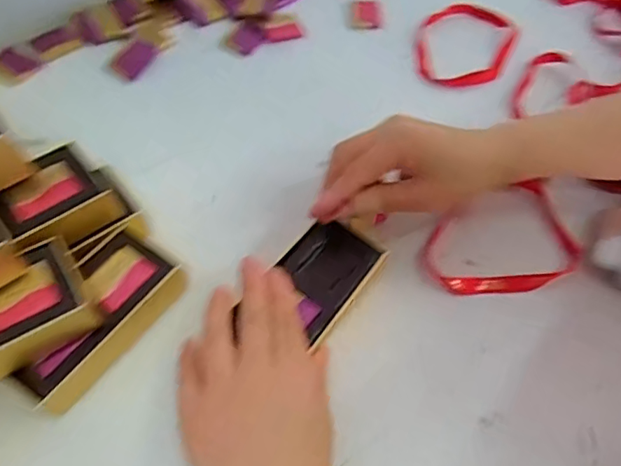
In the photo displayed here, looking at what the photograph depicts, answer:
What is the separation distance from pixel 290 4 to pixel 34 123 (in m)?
0.274

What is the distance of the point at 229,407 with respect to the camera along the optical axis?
0.278 m

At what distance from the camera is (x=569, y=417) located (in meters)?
0.322

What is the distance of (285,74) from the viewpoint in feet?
1.621

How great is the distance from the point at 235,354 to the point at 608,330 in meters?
0.253

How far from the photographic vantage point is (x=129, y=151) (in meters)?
0.437

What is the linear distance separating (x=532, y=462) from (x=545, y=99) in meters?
0.331

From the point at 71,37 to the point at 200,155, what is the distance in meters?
0.191

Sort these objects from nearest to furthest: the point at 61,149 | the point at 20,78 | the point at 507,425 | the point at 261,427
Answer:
the point at 261,427, the point at 507,425, the point at 61,149, the point at 20,78

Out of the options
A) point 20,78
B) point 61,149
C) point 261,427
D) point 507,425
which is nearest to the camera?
point 261,427

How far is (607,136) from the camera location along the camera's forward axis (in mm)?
343

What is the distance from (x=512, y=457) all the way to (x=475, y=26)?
40.5 cm

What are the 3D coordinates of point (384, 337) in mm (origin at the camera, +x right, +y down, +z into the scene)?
(51, 72, 347)

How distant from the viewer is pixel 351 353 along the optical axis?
0.341 metres

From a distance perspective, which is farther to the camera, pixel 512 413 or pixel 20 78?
pixel 20 78

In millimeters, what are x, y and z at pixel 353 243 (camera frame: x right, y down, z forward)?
(30, 7, 355)

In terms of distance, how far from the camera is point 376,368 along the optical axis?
33.7 centimetres

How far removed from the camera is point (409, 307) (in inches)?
14.08

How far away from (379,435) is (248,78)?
34.0 cm

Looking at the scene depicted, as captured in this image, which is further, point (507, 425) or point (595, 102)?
point (595, 102)

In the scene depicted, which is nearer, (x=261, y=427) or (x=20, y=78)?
(x=261, y=427)

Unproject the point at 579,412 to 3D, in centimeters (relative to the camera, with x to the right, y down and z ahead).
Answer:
(17.6, 11.7, 32.3)

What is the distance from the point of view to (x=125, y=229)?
1.182ft
